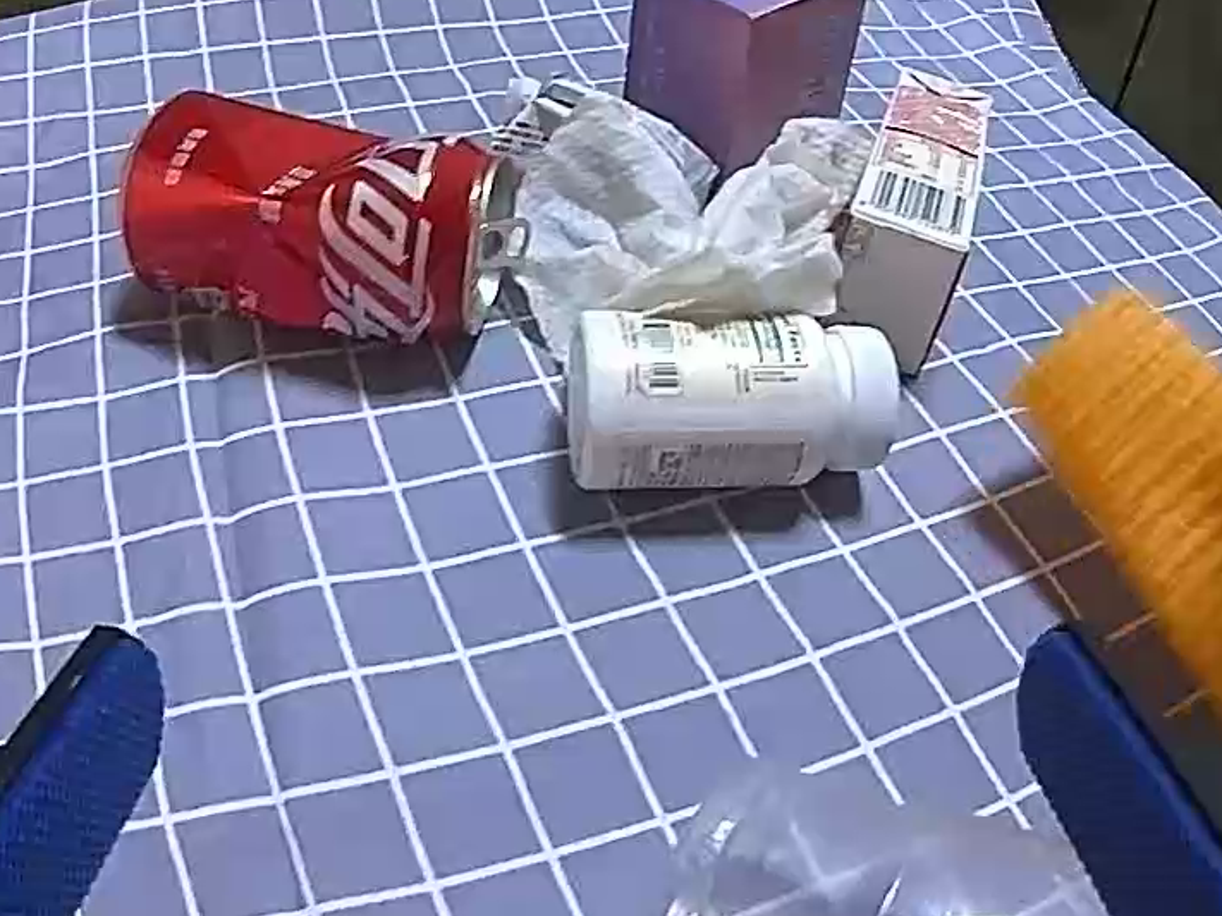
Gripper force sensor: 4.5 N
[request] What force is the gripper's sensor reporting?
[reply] The gripper's force sensor reports 4.5 N.
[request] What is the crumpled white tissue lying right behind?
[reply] The white pill bottle
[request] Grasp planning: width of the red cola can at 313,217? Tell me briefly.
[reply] About 2.5 inches, judging by the image.
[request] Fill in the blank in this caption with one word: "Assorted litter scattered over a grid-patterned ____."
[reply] Tablecloth
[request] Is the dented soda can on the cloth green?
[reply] No, it's red
